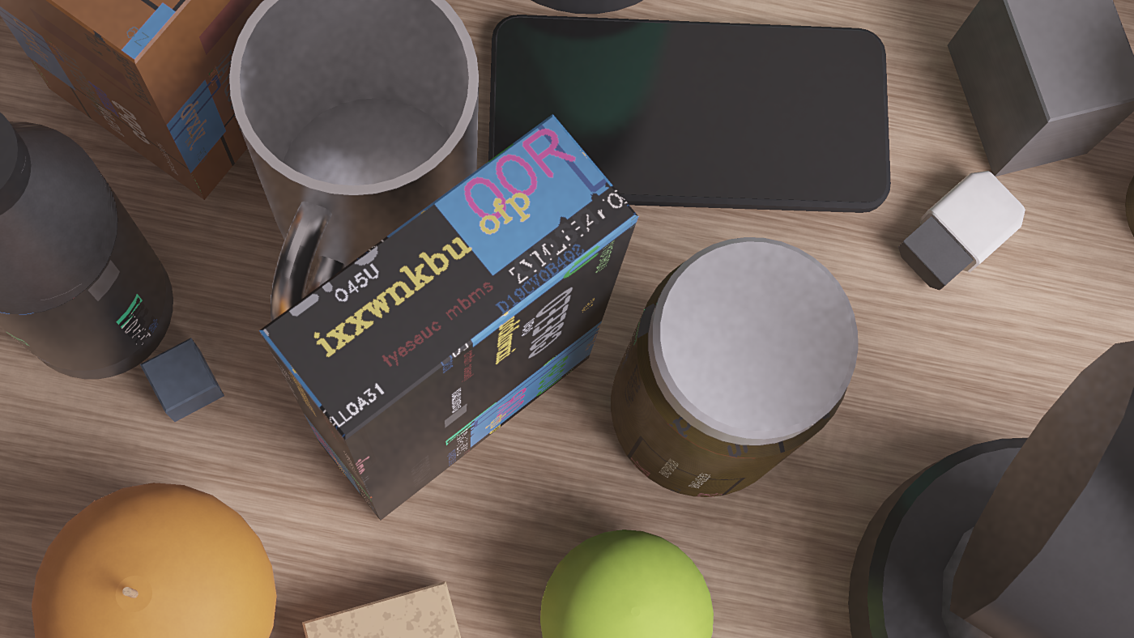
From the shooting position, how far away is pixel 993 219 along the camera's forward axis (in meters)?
0.575

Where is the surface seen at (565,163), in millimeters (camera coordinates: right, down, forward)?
(0, -40, 407)

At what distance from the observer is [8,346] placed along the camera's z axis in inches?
21.95

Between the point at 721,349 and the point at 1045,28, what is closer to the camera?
the point at 721,349

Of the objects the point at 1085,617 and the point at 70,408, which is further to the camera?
the point at 70,408

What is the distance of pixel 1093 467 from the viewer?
37.4cm

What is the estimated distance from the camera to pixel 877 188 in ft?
1.914

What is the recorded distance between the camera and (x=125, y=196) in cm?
57.3

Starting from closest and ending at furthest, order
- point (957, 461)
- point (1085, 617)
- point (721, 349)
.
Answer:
point (1085, 617) → point (721, 349) → point (957, 461)

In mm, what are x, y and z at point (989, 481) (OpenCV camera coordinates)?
(142, 55, 532)

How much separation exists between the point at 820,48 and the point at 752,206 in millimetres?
67

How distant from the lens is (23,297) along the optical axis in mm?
450

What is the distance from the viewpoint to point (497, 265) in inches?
15.74

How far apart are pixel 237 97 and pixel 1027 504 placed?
9.99 inches

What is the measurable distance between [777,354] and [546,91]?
173 mm

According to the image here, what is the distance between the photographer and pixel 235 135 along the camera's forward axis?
0.561 meters
